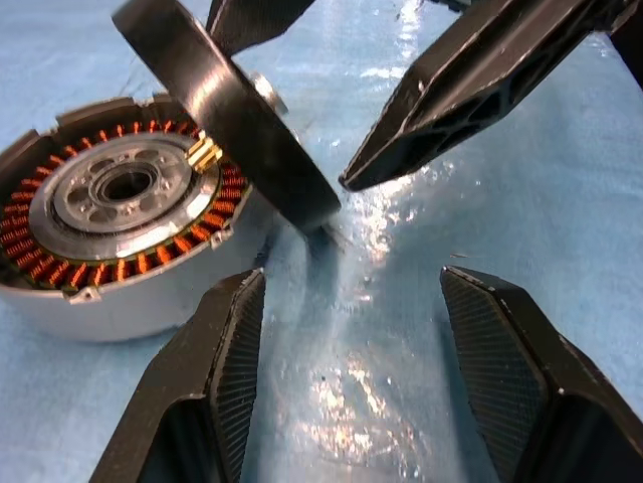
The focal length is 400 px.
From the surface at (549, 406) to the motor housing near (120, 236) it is 4.3 in.
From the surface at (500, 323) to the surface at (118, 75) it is 10.4 in.
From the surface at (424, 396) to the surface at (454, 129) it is 2.8 in.
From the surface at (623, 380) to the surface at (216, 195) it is 5.1 in.
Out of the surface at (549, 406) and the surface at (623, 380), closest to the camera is the surface at (549, 406).
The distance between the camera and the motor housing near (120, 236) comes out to 4.5 in.
